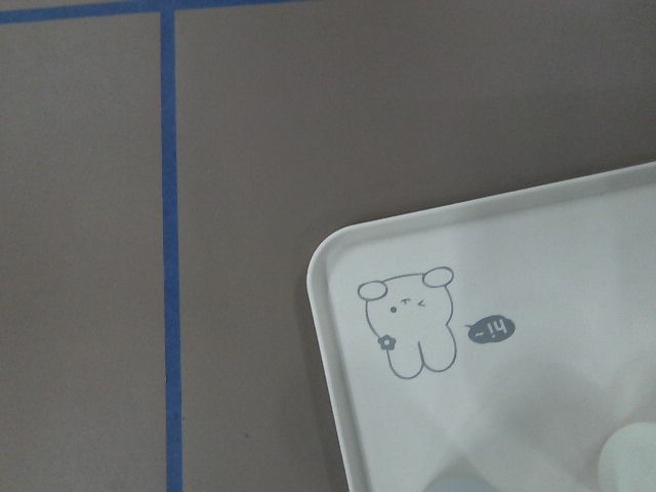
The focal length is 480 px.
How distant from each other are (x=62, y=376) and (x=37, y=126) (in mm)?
163

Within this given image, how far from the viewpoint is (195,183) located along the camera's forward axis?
11.97 inches

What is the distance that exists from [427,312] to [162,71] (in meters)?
0.229

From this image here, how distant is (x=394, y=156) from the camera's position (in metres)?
0.298

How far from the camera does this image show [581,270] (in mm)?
286

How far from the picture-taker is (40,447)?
296 millimetres

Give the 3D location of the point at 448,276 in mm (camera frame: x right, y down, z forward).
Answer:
(73, 17, 290)

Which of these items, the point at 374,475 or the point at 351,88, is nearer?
the point at 374,475

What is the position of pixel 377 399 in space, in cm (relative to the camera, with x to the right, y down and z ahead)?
(3.0, 9.0, 28.6)

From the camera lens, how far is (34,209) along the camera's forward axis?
12.13 inches

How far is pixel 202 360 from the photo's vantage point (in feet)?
0.969

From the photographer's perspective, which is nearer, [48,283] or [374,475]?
[374,475]

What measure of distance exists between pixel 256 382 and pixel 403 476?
10.3 centimetres

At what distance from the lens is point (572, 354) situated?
28.3 cm

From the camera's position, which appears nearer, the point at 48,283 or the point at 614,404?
the point at 614,404

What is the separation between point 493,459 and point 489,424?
0.066 feet

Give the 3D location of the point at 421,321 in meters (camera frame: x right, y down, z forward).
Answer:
(0.056, 0.044, 0.289)

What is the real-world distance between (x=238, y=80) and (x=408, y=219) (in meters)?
0.141

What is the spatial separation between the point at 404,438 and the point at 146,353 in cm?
16.7

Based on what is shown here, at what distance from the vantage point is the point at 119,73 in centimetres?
31.2

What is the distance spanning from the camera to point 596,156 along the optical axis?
29.1 centimetres
